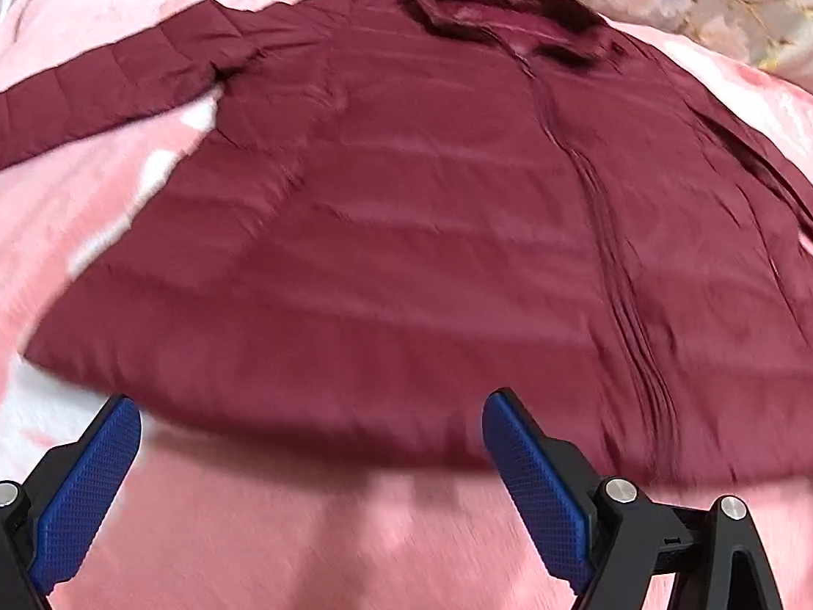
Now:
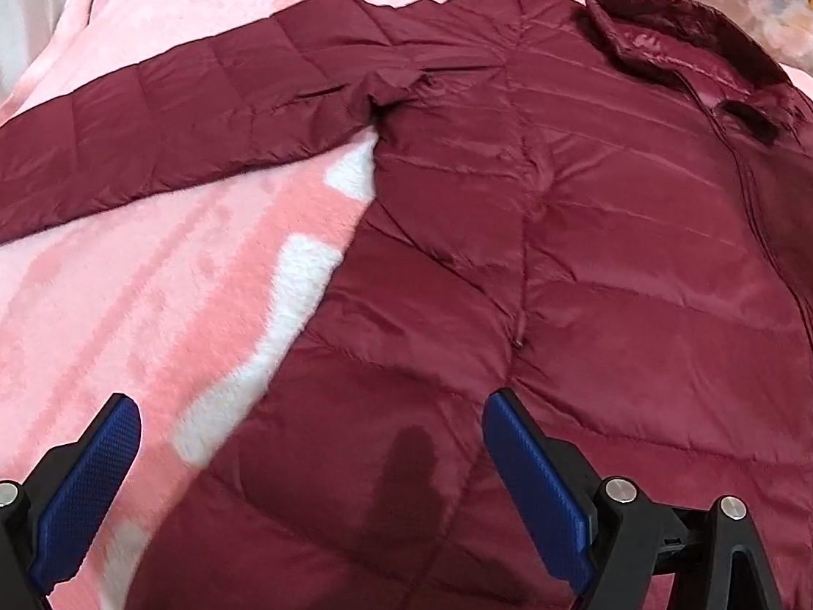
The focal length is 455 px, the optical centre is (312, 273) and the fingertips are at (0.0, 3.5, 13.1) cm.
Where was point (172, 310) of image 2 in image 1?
[73, 200]
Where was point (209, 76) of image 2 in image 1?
[107, 68]
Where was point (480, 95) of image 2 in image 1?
[300, 59]
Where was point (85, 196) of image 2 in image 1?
[17, 150]
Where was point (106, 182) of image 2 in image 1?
[32, 140]
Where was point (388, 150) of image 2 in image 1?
[224, 97]
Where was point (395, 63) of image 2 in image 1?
[240, 45]
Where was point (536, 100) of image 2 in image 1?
[349, 60]
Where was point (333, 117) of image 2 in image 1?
[191, 83]
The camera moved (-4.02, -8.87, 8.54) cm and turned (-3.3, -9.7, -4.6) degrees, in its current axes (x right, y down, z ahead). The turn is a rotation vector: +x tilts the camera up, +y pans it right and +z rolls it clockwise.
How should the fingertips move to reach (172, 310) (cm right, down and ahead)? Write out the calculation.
Match in image 1: (73, 200)
Lens distortion: too large to triangulate
Estimated depth ~ 19.2 cm
Right of the camera ~ -6.2 cm
Down from the camera ~ 1.6 cm
From the fingertips = (right, down, depth) - fingertips = (-6.2, 1.6, 19.2) - (0.0, 3.5, 13.1) = (-6.2, -1.9, 6.1) cm
Between the fingers? no
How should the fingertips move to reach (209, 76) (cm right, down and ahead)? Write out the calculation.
Match in image 1: (107, 68)
Lens distortion: too large to triangulate
Estimated depth ~ 30.6 cm
Right of the camera ~ -7.6 cm
Down from the camera ~ -14.5 cm
From the fingertips = (right, down, depth) - fingertips = (-7.6, -14.5, 30.6) - (0.0, 3.5, 13.1) = (-7.6, -18.0, 17.5) cm
Between the fingers? no
